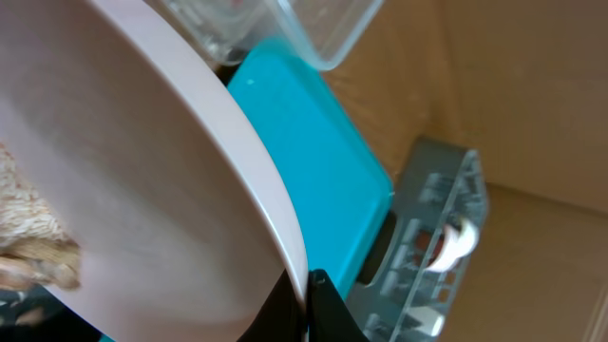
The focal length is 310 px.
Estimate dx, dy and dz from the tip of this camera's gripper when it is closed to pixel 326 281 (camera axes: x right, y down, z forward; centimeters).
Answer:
(0.7, -0.5, -1.5)

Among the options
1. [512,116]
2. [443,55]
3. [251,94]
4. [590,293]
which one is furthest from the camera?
[590,293]

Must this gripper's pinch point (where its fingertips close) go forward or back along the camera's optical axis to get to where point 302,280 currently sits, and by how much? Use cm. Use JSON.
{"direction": "back", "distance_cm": 2.2}

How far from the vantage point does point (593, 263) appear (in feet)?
3.247

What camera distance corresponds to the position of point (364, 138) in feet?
1.521

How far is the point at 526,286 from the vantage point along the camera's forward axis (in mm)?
1055

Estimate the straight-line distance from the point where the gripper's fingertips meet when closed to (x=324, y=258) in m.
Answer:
0.394

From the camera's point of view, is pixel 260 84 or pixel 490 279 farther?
pixel 490 279

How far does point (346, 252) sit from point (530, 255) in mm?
915

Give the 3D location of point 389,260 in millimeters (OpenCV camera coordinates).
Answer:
(158, 166, 574)

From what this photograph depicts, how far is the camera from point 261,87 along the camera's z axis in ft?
0.947

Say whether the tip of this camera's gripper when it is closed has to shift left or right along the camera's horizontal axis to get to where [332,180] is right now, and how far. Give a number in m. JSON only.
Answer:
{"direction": "right", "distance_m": 0.040}

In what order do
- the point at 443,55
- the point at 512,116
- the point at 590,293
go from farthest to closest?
the point at 590,293 → the point at 512,116 → the point at 443,55

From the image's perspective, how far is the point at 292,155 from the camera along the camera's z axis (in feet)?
1.150

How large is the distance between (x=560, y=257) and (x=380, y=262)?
0.856 metres

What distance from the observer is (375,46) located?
1.367 feet

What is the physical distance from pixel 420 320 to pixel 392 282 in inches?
12.12

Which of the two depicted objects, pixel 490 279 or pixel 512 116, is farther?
pixel 490 279

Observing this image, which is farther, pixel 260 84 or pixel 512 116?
pixel 512 116

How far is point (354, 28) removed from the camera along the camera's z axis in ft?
0.698

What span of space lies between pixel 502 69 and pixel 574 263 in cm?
82.1

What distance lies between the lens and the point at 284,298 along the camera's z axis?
7.1 cm

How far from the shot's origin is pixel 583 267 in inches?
39.33

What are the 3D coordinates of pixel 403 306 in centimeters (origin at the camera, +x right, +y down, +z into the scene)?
(17.3, 23.7, 54.1)

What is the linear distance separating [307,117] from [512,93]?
54.2cm

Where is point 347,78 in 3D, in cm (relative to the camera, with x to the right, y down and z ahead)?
(5.3, -11.8, 39.0)

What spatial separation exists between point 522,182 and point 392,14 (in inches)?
34.76
